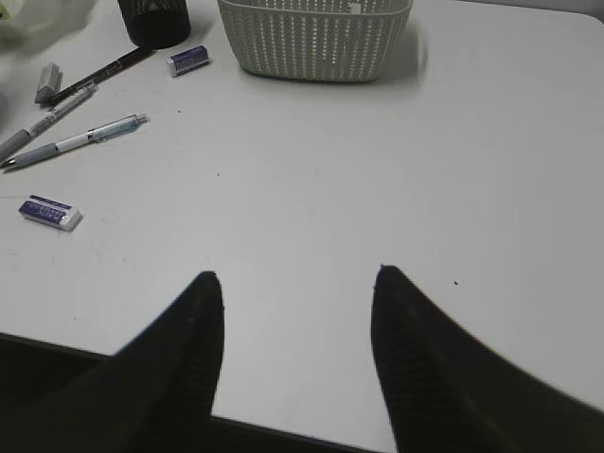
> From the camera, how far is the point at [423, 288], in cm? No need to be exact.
38 cm
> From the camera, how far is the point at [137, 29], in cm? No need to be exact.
55 cm
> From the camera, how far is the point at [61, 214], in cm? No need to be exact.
41 cm
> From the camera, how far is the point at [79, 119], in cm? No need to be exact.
49 cm
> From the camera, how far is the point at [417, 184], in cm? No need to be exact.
44 cm
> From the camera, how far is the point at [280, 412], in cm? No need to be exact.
33 cm
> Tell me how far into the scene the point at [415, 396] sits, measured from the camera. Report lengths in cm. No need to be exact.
9 cm
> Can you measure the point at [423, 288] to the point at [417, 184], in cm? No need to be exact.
11 cm
